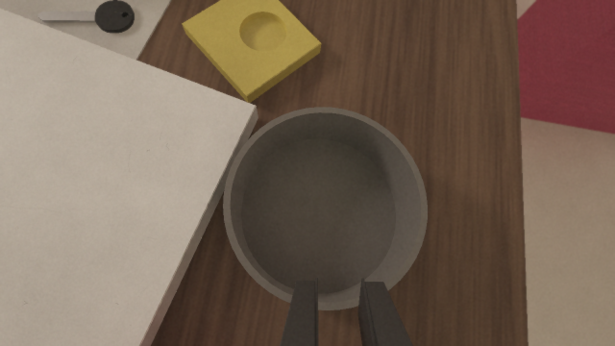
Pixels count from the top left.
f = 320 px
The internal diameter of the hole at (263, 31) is 2.9 cm.
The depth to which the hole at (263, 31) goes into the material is 0.5 cm.
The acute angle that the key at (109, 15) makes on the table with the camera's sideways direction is 6°.
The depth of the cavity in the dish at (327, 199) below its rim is 3.2 cm.
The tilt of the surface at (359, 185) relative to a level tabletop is 0°.
